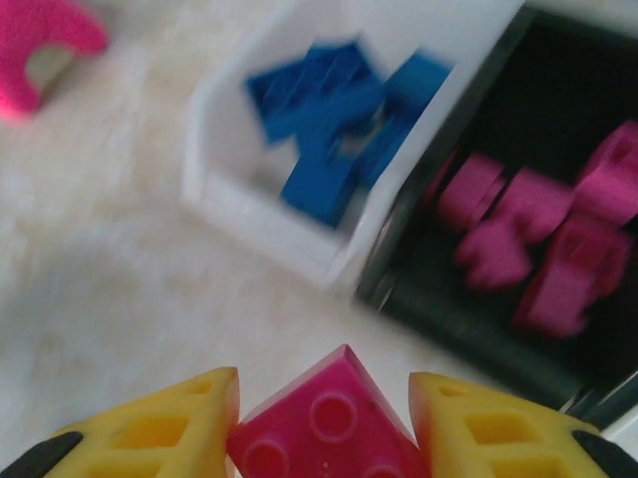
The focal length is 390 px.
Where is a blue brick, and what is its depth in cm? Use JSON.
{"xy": [329, 89], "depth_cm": 18.6}
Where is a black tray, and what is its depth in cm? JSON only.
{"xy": [554, 87], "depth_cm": 22.2}
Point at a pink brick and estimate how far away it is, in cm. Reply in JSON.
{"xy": [331, 425], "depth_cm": 8.1}
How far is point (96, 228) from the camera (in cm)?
27.3
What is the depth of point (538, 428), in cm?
6.7
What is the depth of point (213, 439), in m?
0.077
